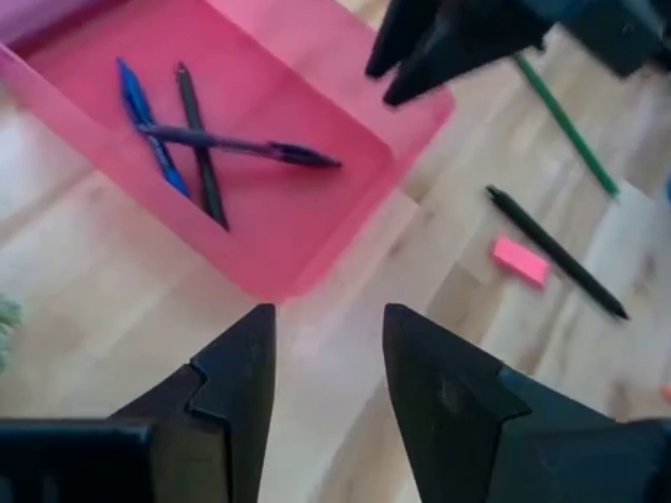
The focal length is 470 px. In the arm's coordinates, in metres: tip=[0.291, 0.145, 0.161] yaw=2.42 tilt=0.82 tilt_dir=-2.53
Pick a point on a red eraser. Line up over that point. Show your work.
Red eraser: pixel (515, 257)
Going straight down, the gripper lands at: (236, 411)
Offset right in the image ≈ 0.205 m
Offset up in the image ≈ 0.114 m
Image right, in the arm's axes = (cos(yaw), sin(yaw)) = (cos(2.42), sin(2.42)) = (-0.751, 0.661)
Image up, in the arm's axes = (-sin(yaw), cos(yaw)) = (-0.661, -0.751)
Move = offset right × image right + offset up × image up = 0.205 × (-0.751, 0.661) + 0.114 × (-0.661, -0.751) = (-0.229, 0.050) m
Target = tip + move = (0.291, 0.145) + (-0.229, 0.050) = (0.062, 0.195) m
Length of the move = √((-0.229)² + 0.050²) = 0.234 m
Lined up already (within 0.02 m)? 0.234 ≥ 0.02, so no
